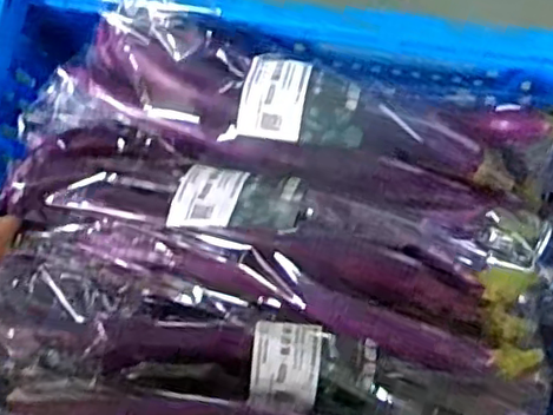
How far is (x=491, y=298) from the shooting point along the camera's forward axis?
41.8 centimetres

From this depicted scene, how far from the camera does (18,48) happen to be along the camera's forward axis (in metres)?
0.58

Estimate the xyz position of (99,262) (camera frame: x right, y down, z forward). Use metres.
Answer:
(-0.115, 0.036, 0.492)

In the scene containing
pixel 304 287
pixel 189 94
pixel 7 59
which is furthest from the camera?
pixel 7 59

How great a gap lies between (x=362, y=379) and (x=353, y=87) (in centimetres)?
18.5

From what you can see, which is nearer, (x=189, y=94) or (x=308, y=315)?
(x=308, y=315)

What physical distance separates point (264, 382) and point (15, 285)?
0.566 feet

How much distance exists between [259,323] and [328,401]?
6.5 centimetres

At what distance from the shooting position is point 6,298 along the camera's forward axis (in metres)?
0.48

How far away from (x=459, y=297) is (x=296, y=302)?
9.8cm

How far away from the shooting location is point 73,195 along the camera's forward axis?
0.51 m

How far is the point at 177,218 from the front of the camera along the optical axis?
0.46 metres

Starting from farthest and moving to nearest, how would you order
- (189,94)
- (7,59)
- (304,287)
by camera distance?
(7,59), (189,94), (304,287)

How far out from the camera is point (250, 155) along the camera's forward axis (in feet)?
1.60

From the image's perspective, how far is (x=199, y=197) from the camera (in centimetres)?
46.6

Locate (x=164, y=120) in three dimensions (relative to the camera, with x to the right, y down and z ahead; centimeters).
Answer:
(-7.4, -5.8, 49.6)

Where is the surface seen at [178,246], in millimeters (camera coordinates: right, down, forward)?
(-60, 24, 459)

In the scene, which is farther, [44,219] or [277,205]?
[44,219]

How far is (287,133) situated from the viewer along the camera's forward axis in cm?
47.3

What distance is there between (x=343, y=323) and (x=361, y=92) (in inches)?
5.83

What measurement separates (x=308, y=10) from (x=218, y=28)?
2.55 inches

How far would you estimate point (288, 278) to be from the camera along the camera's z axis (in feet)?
1.45
